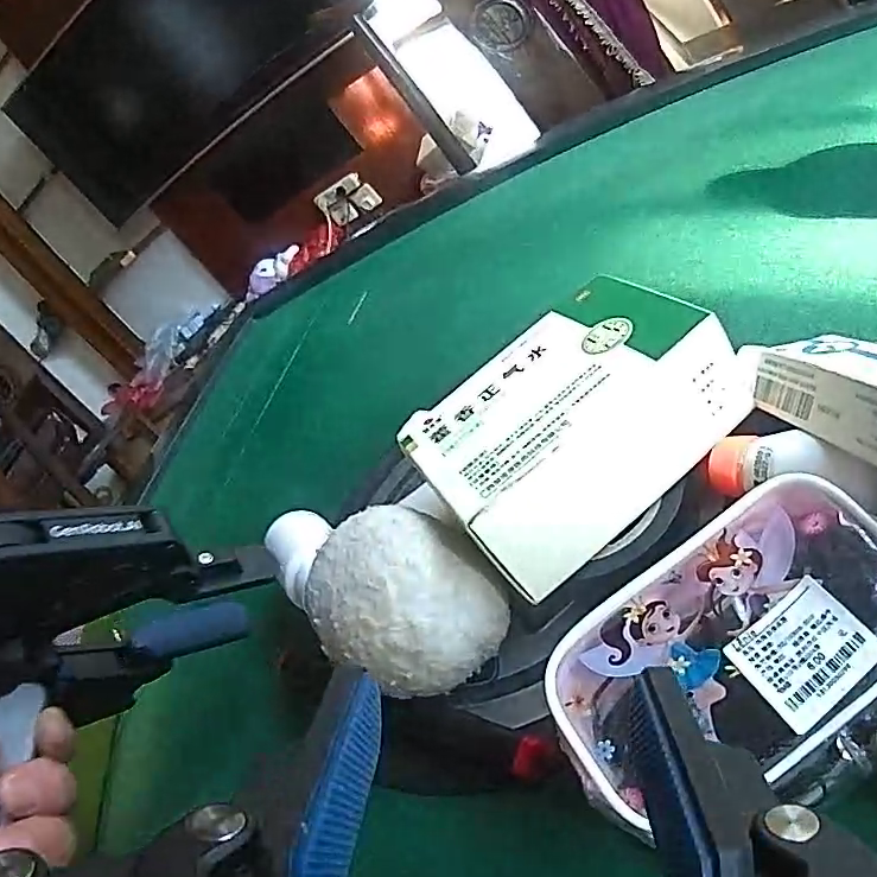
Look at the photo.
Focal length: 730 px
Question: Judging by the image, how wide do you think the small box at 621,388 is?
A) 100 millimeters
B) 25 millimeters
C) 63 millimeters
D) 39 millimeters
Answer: A

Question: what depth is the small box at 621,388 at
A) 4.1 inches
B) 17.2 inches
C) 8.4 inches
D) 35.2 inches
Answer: C

